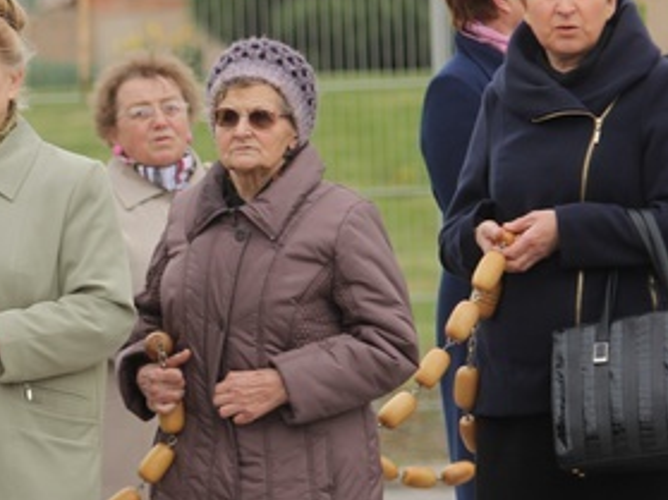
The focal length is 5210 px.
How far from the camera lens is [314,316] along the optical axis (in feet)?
39.9

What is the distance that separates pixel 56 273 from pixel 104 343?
268mm

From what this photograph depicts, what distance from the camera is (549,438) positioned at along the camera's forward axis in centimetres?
1219

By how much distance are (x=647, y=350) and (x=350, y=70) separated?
14.3 m

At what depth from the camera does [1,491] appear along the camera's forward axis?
39.1ft

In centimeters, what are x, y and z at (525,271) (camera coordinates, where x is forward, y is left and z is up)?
(1210, -44, -5)

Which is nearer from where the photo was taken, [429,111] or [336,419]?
[336,419]

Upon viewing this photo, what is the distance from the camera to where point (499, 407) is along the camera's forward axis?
1220 cm

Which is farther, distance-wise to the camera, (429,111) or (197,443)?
(429,111)

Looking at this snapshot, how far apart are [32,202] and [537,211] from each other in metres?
1.19

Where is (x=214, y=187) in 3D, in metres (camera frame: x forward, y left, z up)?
(12.49, 0.29, 0.15)

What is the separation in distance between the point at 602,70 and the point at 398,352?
81 cm

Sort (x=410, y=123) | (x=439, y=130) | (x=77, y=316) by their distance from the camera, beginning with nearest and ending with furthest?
(x=77, y=316) < (x=439, y=130) < (x=410, y=123)

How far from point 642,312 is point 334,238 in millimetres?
760

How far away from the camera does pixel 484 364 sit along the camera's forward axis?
40.5 ft

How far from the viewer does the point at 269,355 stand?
12.1 metres

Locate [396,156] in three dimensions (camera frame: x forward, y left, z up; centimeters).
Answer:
(2573, -31, 46)

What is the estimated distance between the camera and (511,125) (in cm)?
1231

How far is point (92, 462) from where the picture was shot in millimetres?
12136

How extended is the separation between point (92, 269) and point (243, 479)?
1.97ft

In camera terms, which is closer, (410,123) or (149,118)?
(149,118)

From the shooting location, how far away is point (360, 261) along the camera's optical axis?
1216 cm

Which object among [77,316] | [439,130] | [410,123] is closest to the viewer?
[77,316]
